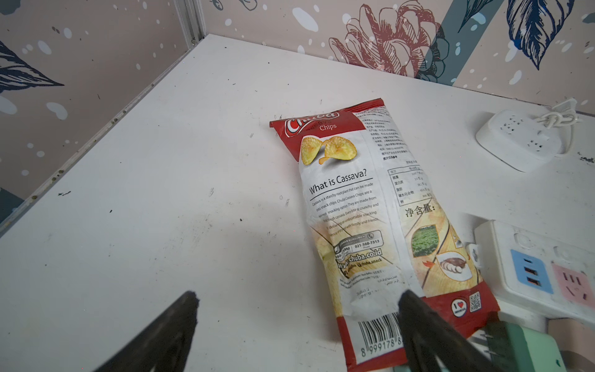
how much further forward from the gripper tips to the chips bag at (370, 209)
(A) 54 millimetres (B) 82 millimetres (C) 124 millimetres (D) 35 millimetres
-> (C)
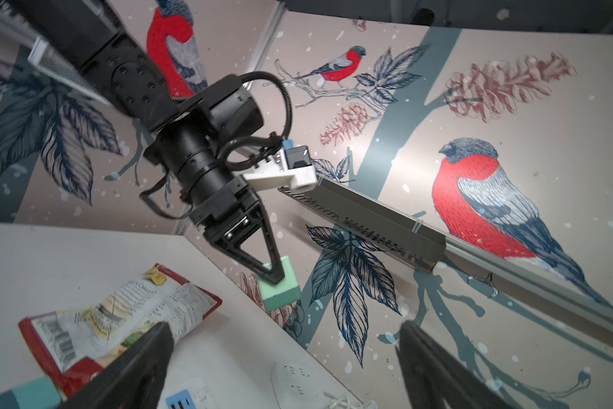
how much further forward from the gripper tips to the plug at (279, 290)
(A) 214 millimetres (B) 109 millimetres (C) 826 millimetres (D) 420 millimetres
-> (B)
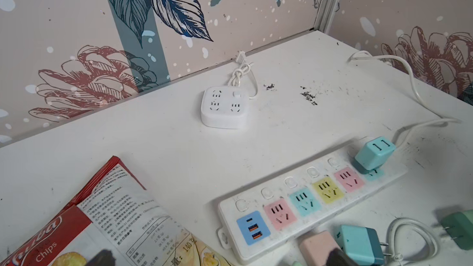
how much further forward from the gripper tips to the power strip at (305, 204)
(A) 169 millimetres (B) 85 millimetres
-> (A)
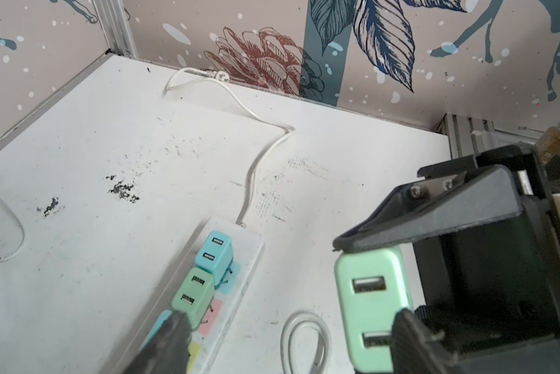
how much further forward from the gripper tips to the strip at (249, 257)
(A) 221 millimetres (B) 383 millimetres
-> (A)
